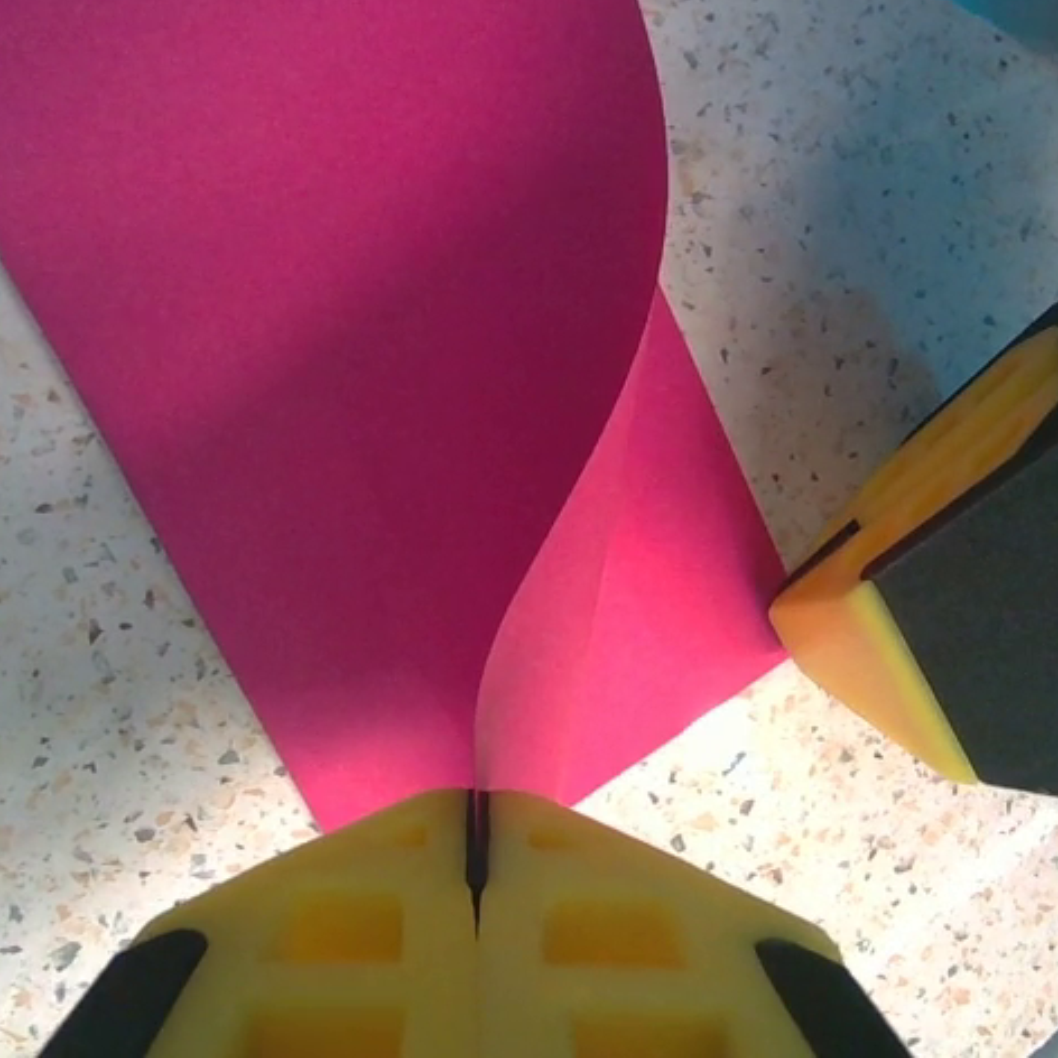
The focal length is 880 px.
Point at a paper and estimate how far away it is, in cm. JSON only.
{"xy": [326, 238], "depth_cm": 13.7}
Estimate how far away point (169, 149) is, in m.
0.13
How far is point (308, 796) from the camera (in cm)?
13.9
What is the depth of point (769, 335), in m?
0.16
